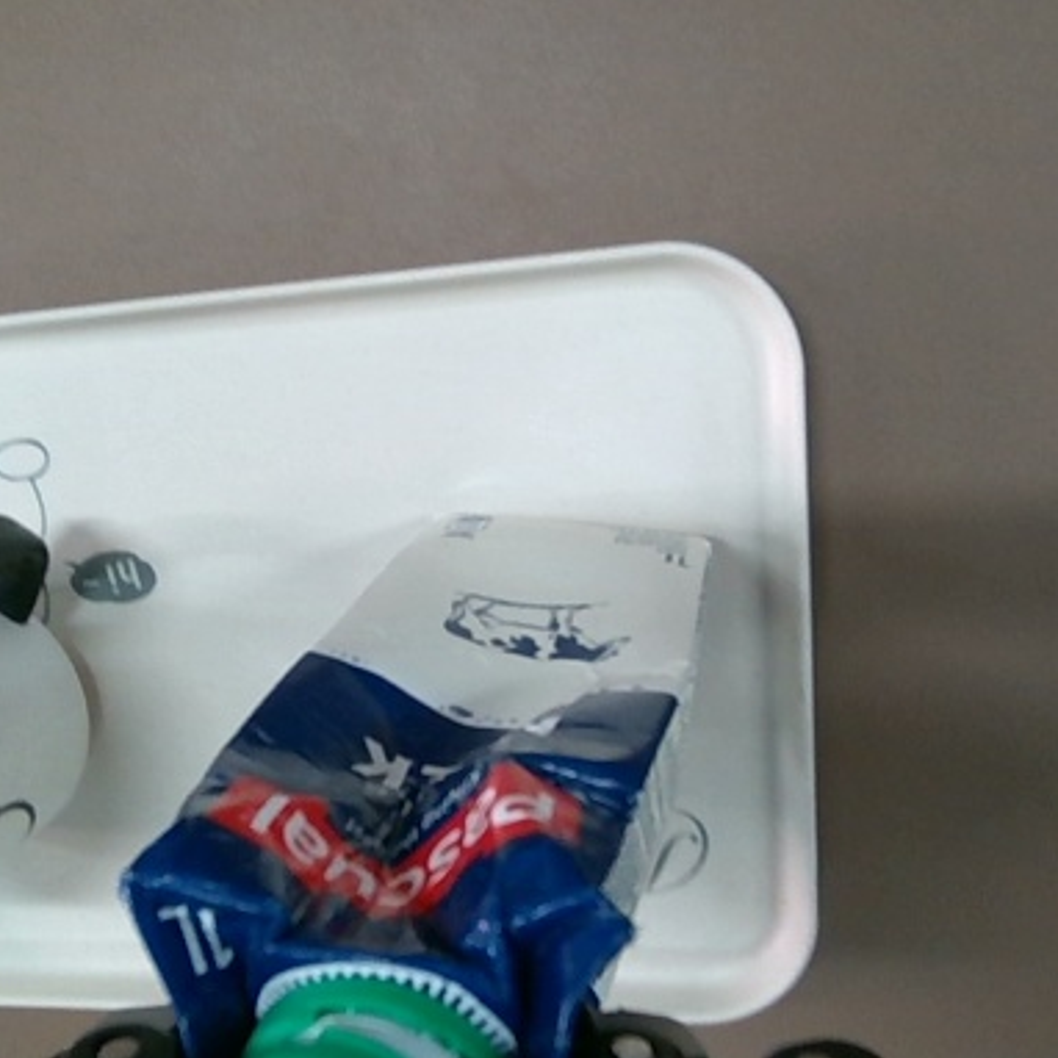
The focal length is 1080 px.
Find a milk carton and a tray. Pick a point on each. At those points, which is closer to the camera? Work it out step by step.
Milk carton: pixel (430, 771), depth ≈ 14.4 cm
Tray: pixel (513, 353), depth ≈ 28.5 cm
Depths: 14.4 < 28.5
Closer: milk carton
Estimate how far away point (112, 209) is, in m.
0.297
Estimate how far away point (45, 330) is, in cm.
30.5
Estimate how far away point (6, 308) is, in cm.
30.8
